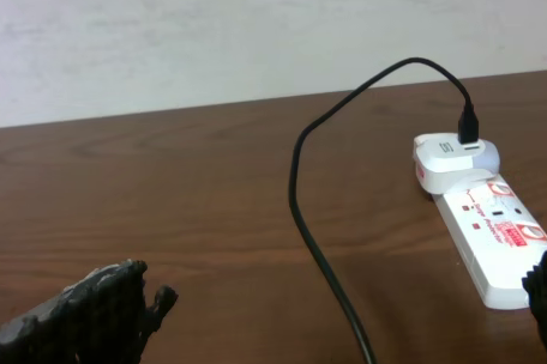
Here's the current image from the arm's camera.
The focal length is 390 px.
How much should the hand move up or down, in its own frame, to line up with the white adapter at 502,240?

down: 10.9cm

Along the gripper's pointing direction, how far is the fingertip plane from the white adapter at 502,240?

roughly 16.6cm

